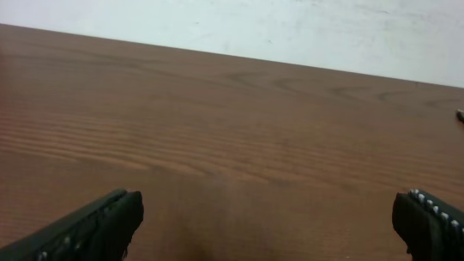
1. How big is the gap between the gripper tips and the wood grain seen at (269, 152), in centimetres? Round it. Just the number.
27
